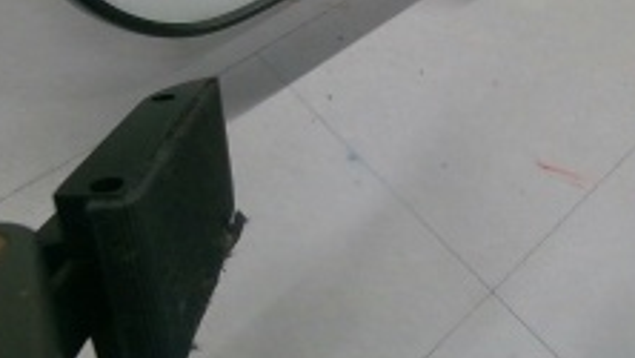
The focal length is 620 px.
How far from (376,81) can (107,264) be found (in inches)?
4.54

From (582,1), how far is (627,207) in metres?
0.078

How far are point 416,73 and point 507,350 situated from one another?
83mm

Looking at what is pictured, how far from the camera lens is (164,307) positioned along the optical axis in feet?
0.268

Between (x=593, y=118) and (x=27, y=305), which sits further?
(x=593, y=118)

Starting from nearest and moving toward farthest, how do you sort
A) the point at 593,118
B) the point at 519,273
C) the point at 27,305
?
the point at 27,305, the point at 519,273, the point at 593,118

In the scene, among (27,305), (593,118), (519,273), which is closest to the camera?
(27,305)

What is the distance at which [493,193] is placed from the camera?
16.2cm

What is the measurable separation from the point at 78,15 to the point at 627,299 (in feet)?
0.551

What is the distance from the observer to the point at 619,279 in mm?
152

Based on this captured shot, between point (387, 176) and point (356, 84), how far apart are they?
31 millimetres

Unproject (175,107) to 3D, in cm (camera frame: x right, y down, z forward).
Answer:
(-2.1, -1.1, 9.9)

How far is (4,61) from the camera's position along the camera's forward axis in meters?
0.176

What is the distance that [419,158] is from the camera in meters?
0.167

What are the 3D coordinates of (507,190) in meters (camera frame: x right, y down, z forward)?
(0.052, 0.003, 0.163)

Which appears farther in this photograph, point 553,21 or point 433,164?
point 553,21

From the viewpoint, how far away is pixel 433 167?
0.543 feet

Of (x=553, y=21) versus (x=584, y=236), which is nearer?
(x=584, y=236)

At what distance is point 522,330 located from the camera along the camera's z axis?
0.144 metres

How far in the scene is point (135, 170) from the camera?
8.2cm

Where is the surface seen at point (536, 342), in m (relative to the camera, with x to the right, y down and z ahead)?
(0.052, 0.039, 0.143)

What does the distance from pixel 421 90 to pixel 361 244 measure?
0.171ft

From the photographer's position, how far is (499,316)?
146mm
